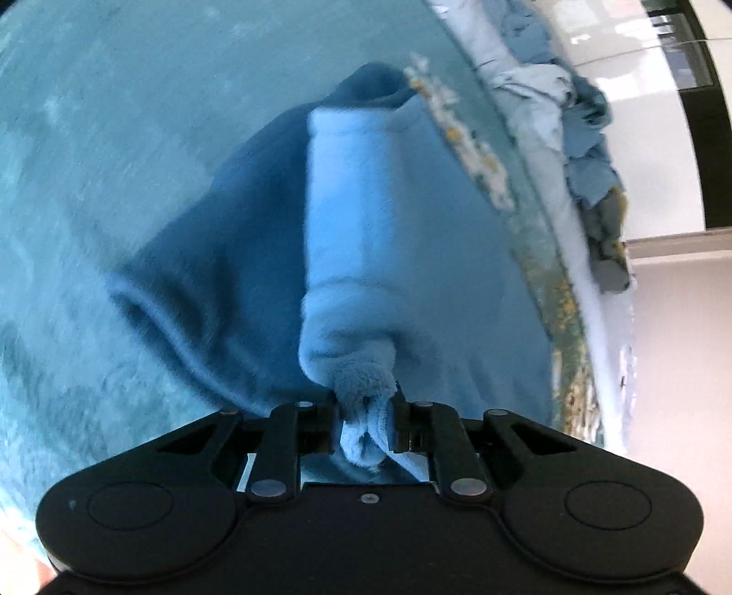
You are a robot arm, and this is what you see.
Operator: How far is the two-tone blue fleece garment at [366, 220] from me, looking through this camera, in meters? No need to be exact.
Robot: Approx. 0.16 meters
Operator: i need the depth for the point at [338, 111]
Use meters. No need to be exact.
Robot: Approx. 0.15 meters
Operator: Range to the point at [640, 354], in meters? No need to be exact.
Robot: Approx. 2.08 meters
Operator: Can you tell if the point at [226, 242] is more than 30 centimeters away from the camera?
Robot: No
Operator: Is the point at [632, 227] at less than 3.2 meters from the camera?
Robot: Yes
